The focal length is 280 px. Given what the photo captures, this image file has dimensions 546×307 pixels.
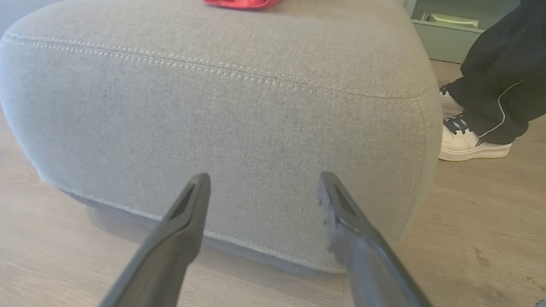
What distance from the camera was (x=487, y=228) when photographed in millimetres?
561

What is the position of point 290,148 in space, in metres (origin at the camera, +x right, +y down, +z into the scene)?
(0.016, -0.005, 0.254)

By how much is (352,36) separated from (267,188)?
0.590 ft

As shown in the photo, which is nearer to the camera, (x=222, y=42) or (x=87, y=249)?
(x=222, y=42)

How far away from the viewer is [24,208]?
0.508m

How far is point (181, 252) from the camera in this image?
0.076 metres

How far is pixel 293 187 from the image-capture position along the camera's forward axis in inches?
10.76

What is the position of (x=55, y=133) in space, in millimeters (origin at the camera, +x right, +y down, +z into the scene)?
(-270, -25, 335)

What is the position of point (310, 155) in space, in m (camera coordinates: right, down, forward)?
(0.034, 0.002, 0.252)

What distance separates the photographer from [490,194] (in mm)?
643

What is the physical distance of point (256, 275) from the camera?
445mm

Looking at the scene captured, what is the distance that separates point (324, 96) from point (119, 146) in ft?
0.776

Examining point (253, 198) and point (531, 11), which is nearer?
point (253, 198)

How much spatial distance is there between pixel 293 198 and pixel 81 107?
0.254 meters

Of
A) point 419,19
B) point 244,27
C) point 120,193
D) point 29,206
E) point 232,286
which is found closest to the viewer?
point 244,27

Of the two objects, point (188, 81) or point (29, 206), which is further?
point (29, 206)

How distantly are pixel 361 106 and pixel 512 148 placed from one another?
0.852m

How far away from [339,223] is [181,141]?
23.5 centimetres

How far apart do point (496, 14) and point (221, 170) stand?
1.693 m

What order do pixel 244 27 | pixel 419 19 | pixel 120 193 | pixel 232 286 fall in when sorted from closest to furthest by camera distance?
pixel 244 27
pixel 120 193
pixel 232 286
pixel 419 19

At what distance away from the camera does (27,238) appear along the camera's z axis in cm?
46.0

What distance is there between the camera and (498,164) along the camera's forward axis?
73.9 centimetres

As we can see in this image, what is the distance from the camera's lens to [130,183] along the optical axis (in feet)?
1.139
